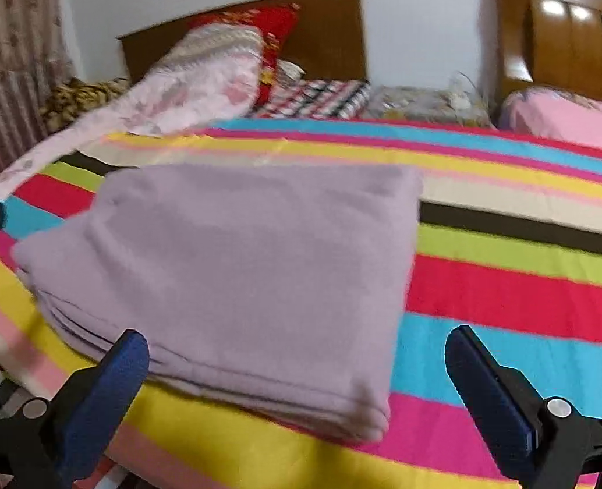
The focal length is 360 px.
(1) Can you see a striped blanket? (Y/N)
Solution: Y
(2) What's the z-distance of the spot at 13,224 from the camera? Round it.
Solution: 43 cm
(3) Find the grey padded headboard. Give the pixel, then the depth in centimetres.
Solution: This photo doesn't show any grey padded headboard.
